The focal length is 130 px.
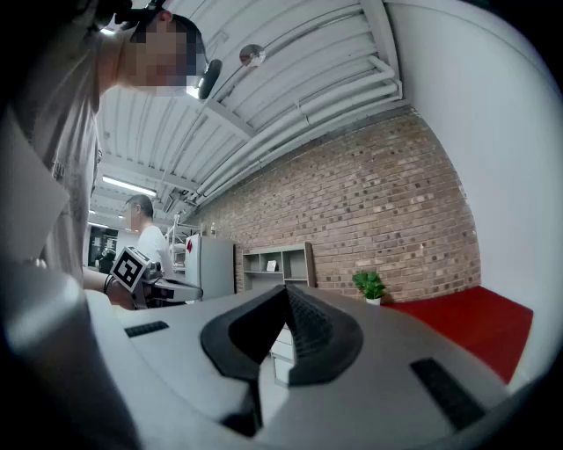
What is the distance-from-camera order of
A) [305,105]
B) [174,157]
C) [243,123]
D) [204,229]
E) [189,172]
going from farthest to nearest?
[204,229]
[189,172]
[174,157]
[243,123]
[305,105]

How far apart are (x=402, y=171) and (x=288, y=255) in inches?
52.90

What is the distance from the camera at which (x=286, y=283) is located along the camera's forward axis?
1218mm

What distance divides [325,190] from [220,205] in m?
2.127

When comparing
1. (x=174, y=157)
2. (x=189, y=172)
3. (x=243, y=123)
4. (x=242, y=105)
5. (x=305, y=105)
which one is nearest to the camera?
(x=305, y=105)

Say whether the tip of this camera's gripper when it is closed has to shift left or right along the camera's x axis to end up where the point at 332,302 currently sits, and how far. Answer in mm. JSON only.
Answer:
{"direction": "right", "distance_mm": 37}

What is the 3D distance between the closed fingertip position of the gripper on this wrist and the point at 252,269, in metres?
1.685

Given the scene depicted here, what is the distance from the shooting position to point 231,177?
203.7 cm

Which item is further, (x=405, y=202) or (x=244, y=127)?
(x=244, y=127)

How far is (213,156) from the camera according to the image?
6.627ft

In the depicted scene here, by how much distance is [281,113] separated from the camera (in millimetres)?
1439

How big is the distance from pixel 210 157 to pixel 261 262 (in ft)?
6.644

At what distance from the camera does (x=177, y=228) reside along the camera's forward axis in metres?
2.347

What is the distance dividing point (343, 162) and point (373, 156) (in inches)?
11.76

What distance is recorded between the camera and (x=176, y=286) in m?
0.208

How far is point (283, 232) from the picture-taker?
1.496 m

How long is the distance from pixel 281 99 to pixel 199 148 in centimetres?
149.3

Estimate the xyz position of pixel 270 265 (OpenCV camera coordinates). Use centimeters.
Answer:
(-18.3, 49.0, 142.3)

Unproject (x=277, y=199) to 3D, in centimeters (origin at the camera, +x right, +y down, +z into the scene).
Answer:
(-11.8, -28.8, 163.6)

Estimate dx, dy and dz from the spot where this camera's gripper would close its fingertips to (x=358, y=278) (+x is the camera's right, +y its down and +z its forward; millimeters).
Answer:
(547, 373, 778)

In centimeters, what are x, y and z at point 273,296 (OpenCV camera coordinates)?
(-1.0, 5.5, 8.9)

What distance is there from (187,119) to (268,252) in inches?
80.17

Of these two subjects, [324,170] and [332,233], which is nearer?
[332,233]

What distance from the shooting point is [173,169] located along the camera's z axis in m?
2.079

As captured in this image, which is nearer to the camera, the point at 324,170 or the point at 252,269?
the point at 324,170

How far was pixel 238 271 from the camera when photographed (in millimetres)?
1820

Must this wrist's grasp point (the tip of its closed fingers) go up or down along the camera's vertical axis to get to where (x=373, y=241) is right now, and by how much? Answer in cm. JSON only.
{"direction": "down", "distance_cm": 10.5}
